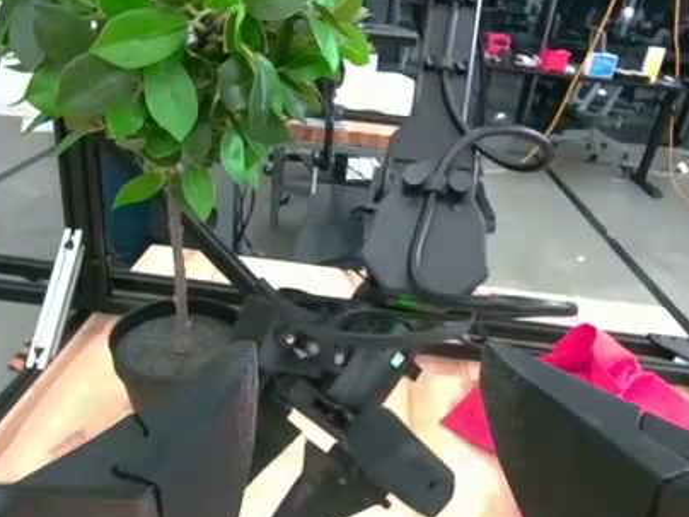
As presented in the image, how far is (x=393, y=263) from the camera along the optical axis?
0.915 ft

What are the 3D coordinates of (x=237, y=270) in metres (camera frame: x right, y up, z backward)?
(-0.118, -0.014, -0.614)

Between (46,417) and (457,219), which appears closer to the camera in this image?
(457,219)

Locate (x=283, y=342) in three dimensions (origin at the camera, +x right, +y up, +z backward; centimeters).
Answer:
(-3.0, -4.2, -27.4)

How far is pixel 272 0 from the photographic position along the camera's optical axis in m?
0.293

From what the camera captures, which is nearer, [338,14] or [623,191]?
[338,14]

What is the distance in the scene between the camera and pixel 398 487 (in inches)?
10.61

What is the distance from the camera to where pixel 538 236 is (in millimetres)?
3251

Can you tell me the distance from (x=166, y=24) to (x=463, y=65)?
0.524 ft

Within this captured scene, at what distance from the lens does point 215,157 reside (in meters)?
0.316

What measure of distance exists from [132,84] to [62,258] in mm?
394

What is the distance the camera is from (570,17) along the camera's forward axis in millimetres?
4213

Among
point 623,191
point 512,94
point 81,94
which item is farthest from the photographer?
point 512,94

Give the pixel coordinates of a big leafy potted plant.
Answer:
(181, 69)

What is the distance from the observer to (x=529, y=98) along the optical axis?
14.860 ft

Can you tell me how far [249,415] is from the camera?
9.1 centimetres

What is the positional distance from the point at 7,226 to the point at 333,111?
1.915 meters

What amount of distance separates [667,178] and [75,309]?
5087 millimetres
